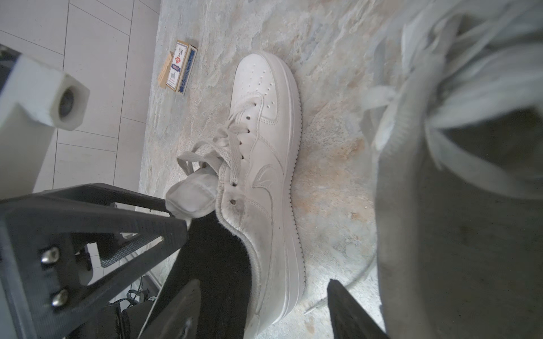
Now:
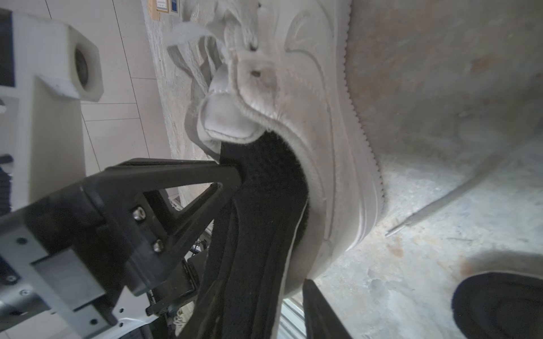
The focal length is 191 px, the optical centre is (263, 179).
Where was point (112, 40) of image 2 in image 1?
[115, 85]
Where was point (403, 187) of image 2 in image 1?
[317, 278]
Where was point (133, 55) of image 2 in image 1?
[130, 100]
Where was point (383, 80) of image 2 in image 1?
[310, 203]
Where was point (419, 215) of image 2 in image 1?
[324, 301]
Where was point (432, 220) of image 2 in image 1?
hidden
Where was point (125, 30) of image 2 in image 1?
[130, 80]
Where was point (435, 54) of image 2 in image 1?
[335, 201]
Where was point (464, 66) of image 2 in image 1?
[347, 213]
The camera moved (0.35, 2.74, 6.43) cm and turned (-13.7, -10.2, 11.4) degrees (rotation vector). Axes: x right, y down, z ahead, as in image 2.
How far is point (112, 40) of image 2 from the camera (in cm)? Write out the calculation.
Match in image 1: (115, 85)
Lens distortion: small, but non-square pixels can throw off triangulation
Estimated depth ≈ 49.3 cm
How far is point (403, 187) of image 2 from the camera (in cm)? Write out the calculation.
Match in image 1: (317, 278)
Lens distortion: small, but non-square pixels can throw off triangulation
Estimated depth ≈ 14.3 cm
